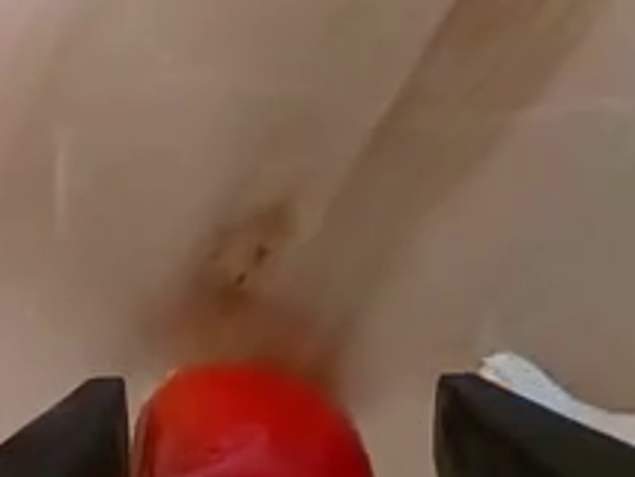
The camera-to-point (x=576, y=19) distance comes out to 10 cm.
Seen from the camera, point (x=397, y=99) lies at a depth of 10 cm.
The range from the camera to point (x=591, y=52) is 10 cm.
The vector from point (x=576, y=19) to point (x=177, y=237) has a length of 5 cm.
